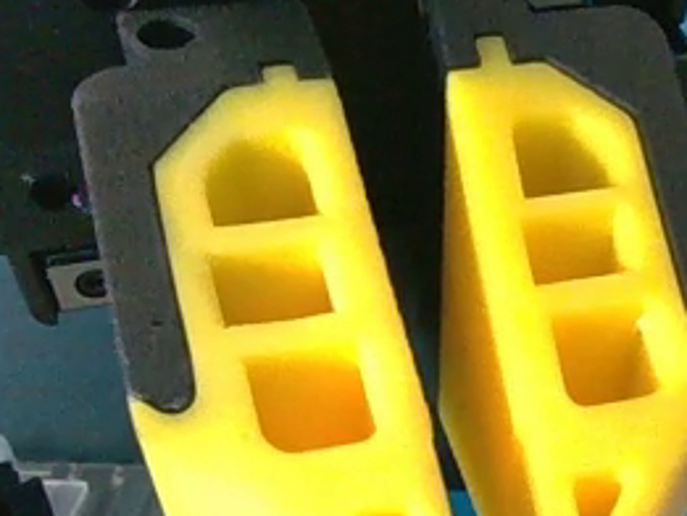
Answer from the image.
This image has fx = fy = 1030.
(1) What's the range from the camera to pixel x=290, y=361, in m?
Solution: 0.099
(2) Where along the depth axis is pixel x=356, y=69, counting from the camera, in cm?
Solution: 13.4
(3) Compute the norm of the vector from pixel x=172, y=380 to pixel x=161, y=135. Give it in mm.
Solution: 27
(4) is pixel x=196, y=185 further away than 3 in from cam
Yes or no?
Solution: yes
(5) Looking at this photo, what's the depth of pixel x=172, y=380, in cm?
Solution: 9.7
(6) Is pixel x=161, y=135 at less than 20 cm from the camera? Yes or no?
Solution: yes
